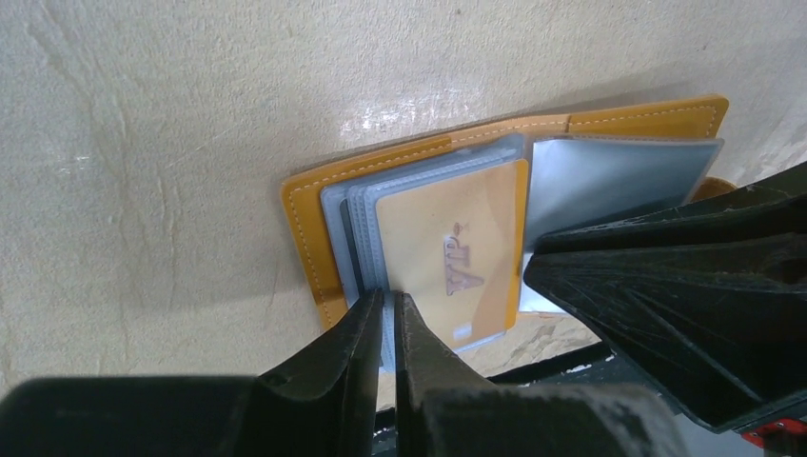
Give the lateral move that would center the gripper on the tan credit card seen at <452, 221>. 2.3 cm right
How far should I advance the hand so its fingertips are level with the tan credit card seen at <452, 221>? 1.5 cm
